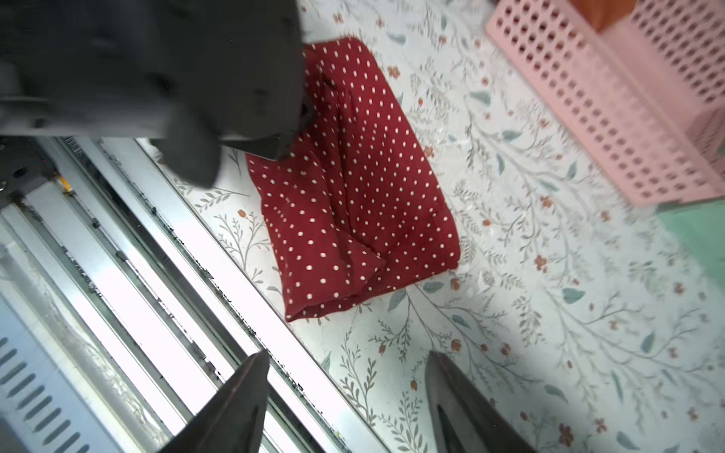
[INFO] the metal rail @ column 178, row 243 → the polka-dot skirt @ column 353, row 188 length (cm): 17.6
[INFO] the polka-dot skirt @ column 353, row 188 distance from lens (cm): 27.7
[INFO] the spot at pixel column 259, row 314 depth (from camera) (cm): 23.5
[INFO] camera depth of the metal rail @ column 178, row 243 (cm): 23.7
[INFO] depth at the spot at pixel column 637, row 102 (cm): 29.0
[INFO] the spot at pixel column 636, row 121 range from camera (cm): 29.9
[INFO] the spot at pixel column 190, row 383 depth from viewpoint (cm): 21.0
